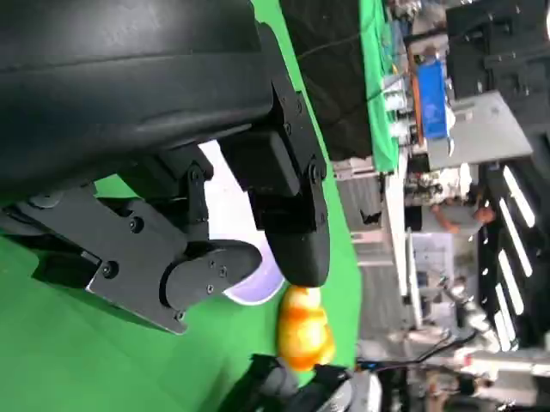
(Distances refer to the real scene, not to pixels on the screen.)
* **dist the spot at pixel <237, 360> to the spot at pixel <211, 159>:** 0.2 metres.
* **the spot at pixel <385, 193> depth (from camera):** 1.2 metres.
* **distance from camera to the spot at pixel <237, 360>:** 0.3 metres.
